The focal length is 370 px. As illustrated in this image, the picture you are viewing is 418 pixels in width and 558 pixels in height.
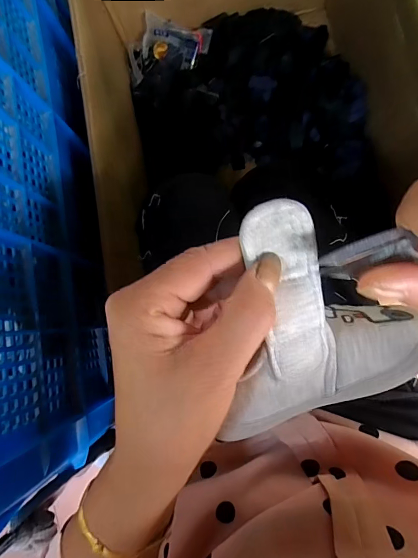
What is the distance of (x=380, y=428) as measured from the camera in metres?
0.35

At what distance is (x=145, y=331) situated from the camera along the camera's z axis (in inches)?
6.12

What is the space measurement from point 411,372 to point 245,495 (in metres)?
0.19

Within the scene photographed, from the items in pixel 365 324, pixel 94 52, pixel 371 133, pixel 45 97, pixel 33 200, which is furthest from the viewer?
pixel 371 133

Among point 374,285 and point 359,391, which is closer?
point 374,285

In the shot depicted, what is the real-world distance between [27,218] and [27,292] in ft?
0.28

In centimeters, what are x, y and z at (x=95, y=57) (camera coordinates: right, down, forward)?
(-17.8, -34.9, 58.3)

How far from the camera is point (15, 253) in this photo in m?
0.38

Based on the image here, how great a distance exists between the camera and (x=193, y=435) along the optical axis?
156mm

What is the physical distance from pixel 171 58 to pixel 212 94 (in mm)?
124

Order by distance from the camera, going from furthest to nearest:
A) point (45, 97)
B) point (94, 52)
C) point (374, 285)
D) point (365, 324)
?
1. point (94, 52)
2. point (45, 97)
3. point (365, 324)
4. point (374, 285)

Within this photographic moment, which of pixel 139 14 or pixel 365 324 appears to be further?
pixel 139 14

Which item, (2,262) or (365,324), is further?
(2,262)

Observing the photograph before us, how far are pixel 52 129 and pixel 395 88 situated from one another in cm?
53.7

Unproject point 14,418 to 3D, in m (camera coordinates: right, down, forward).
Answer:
(-0.176, 0.126, 0.335)

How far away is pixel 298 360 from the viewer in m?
0.19

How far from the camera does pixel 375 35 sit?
61.9 centimetres

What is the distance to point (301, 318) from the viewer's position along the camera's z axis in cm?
18.0

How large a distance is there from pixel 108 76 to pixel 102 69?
0.086 ft

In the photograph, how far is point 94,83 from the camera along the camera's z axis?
1.832 feet

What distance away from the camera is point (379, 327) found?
208mm

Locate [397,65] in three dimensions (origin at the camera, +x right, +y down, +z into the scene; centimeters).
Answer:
(29.7, -33.5, 58.0)

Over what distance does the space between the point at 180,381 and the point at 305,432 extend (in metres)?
0.21
